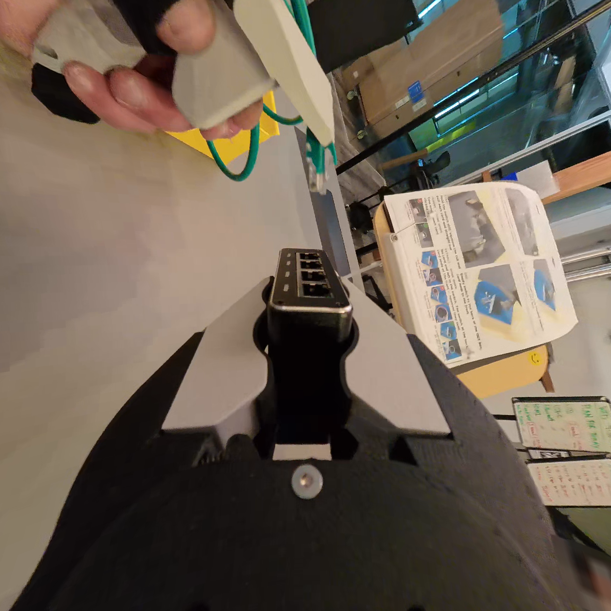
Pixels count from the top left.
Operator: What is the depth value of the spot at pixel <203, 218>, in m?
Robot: 0.334 m
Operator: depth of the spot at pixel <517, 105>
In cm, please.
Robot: 395.3 cm
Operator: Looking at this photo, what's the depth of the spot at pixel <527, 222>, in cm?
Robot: 45.9 cm
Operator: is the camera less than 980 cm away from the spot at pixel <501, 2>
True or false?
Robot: True
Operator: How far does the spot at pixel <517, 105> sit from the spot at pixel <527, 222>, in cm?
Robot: 539.5 cm
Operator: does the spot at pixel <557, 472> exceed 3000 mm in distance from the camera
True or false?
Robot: False
